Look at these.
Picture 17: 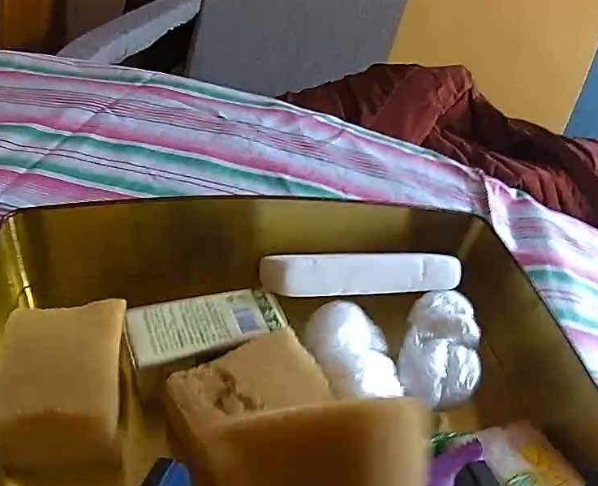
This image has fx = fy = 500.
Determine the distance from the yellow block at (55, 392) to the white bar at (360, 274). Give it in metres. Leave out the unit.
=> 0.146
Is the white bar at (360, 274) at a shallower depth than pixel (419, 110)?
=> Yes.
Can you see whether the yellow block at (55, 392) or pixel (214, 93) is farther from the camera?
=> pixel (214, 93)
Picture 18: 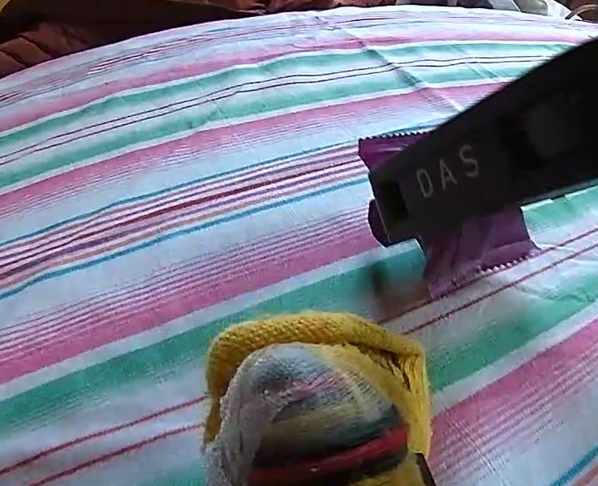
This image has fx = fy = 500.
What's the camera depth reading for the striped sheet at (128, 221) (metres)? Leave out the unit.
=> 0.193
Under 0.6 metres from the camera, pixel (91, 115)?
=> Yes.
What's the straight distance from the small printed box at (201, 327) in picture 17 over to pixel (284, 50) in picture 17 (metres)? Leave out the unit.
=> 0.813
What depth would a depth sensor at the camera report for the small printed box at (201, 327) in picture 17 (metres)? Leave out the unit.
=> 0.209
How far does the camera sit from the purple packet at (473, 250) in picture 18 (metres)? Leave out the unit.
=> 0.159
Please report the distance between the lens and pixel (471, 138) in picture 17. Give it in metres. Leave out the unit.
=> 0.587
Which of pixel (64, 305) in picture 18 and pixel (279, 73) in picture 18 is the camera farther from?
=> pixel (279, 73) in picture 18
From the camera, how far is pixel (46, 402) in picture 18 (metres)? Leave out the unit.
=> 0.133
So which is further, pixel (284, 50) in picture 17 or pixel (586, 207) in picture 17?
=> pixel (284, 50) in picture 17
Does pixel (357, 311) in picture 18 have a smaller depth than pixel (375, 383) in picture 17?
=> Yes.
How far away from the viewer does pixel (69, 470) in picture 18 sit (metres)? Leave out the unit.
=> 0.117
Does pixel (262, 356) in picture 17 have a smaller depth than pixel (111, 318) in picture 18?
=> No.
